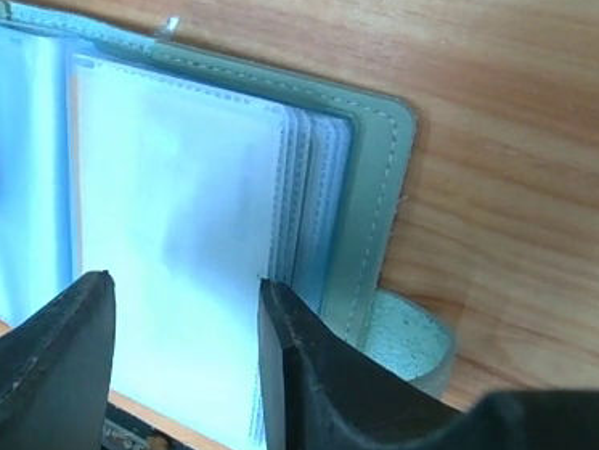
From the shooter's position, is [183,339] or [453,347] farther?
[183,339]

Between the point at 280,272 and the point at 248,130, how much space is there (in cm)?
3.3

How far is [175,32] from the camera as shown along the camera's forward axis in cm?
14.7

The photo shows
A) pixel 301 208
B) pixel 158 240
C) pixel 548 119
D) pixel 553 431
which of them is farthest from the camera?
pixel 158 240

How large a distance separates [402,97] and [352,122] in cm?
1.1

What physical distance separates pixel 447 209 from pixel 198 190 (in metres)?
0.054

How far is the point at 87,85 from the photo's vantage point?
155 mm

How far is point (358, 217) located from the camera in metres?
0.143

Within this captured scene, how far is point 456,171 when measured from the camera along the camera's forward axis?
0.133 m

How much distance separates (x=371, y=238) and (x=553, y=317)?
0.037 m

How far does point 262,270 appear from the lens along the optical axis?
156mm

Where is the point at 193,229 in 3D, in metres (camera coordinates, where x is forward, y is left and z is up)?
(0.159, 0.025, -0.001)

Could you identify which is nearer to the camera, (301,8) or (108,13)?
(301,8)

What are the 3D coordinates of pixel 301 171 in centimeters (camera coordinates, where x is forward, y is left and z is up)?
(14.1, 0.0, 1.1)

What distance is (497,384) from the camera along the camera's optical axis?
5.82 inches

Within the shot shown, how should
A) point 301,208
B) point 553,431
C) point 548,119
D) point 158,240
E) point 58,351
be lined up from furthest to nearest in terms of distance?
point 158,240 > point 301,208 > point 548,119 > point 58,351 > point 553,431

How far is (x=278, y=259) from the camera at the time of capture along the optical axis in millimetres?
153

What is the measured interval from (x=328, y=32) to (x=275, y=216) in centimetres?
4.0

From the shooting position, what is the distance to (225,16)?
14.1cm

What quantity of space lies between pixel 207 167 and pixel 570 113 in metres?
0.072

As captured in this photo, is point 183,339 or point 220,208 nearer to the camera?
point 220,208

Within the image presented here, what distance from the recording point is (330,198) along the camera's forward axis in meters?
0.142

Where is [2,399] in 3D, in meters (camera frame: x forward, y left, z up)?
(0.077, 0.035, -0.020)
